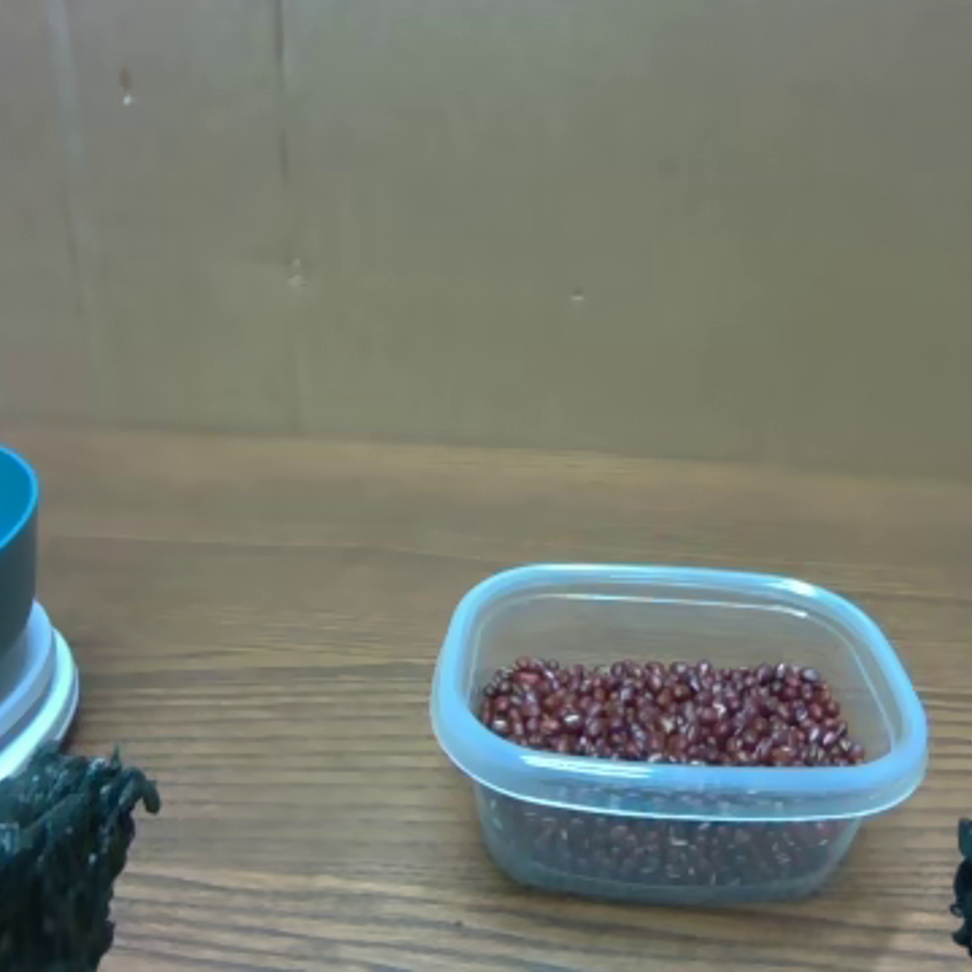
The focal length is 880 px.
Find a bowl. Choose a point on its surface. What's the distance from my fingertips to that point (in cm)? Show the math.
Where the fingertips would meet: pixel (557, 804), depth ≈ 9.5 cm
Bowl: pixel (606, 827), depth ≈ 26.5 cm
Ahead = object depth - fingertip depth = 26.5 - 9.5 = 17.0 cm
Right of the fingertips ≈ 1.4 cm
Down from the fingertips ≈ 7.0 cm
Straight-line distance = sqrt(ahead^2 + right^2 + down^2) = sqrt(17.0^2 + 1.4^2 + 7.0^2) = 18.4 cm
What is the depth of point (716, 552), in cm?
51.1
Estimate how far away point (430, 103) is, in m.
0.541
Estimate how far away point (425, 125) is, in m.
0.546
